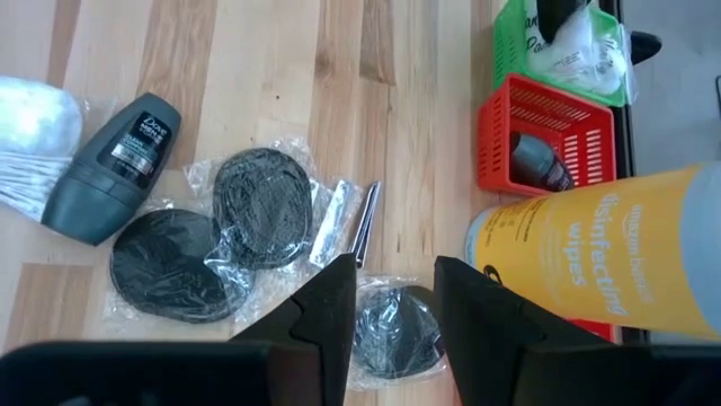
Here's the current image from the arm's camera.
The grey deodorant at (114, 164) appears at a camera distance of 22.4 centimetres.
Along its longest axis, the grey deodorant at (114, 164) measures 10.8 centimetres.
